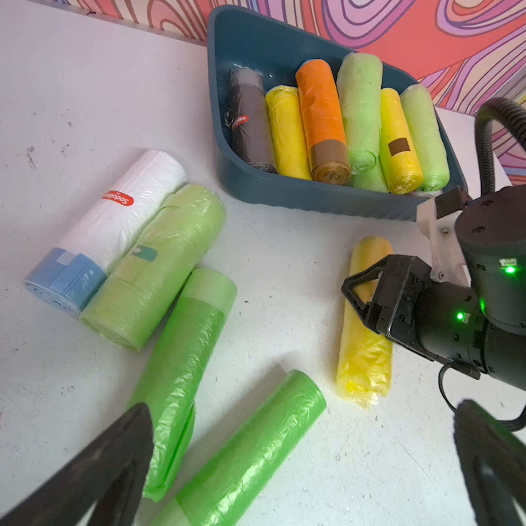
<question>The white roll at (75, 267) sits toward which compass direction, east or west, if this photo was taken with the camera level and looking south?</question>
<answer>east</answer>
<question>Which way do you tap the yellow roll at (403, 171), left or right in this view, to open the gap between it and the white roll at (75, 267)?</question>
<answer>right</answer>
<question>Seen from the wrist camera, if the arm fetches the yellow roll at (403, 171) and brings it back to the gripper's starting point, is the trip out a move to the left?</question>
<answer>no</answer>
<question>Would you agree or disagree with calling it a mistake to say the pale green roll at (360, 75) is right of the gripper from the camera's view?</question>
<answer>disagree</answer>
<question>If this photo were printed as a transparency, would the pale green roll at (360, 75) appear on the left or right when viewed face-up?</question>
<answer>right</answer>
